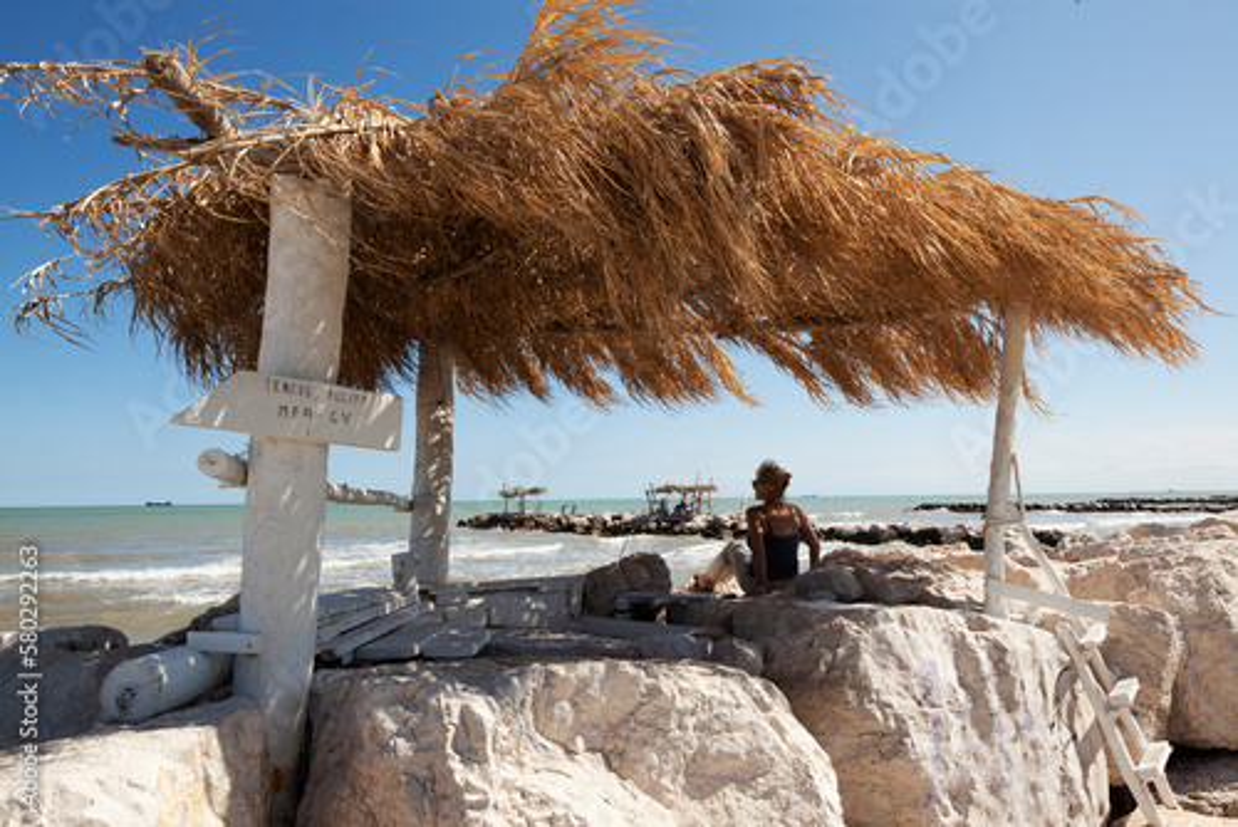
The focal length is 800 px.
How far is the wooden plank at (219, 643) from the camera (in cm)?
272.9
